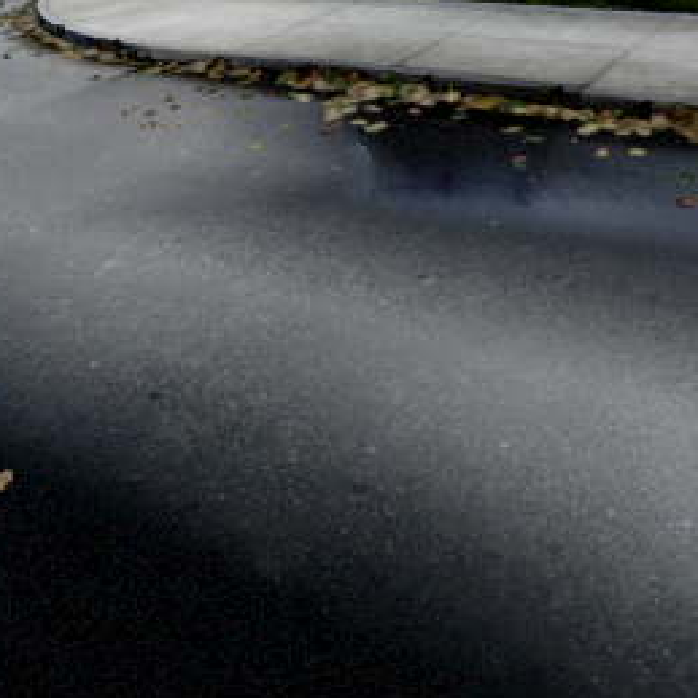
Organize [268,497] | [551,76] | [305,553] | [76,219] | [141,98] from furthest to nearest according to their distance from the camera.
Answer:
[141,98] > [551,76] > [76,219] > [268,497] > [305,553]

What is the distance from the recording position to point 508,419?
4032mm

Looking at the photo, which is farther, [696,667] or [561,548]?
[561,548]

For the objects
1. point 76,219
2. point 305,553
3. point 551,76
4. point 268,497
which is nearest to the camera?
point 305,553

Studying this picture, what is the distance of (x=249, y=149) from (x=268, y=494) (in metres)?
4.24

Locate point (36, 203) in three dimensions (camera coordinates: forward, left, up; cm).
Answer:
(635, 239, 110)

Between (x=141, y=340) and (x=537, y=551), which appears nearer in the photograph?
(x=537, y=551)

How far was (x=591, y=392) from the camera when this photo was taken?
165 inches

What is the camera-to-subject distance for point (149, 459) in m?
3.82

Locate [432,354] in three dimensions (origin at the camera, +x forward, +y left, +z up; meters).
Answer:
(4.49, -0.41, -0.03)

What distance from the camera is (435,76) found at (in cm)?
804

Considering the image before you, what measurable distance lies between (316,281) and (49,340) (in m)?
1.60

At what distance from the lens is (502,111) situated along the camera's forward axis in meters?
7.71

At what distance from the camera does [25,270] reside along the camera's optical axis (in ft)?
17.8

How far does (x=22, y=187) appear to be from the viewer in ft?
21.8

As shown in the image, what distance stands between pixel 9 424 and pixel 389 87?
549cm

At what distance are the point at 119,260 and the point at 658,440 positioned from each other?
3403 mm

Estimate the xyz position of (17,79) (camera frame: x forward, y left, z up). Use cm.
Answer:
(939, 376, 304)

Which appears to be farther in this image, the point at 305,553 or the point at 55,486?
the point at 55,486

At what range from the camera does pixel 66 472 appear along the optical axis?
3748mm

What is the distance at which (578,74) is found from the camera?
7.87 meters

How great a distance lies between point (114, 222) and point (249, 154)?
4.96 feet

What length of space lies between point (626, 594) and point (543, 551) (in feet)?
1.06
